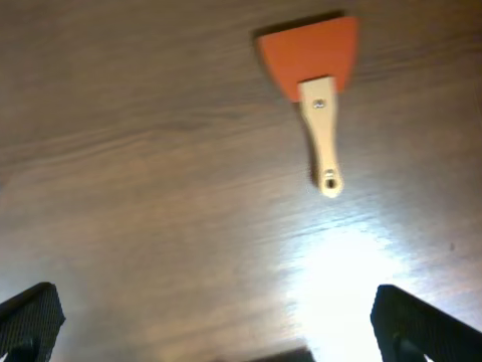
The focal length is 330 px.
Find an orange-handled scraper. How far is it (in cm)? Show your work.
Pixel: (308, 51)
Edges: (306, 26), (343, 184)
Span in the image = √((343 - 306)² + (184 - 26)²) = 162 px
Real span ≈ 17.6 cm
Depth = focal length × real span / span in the image = 330 × 17.6 / 162 = 35.9 cm
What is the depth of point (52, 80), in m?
0.34
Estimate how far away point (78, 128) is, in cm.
35.2
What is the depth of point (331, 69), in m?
0.33
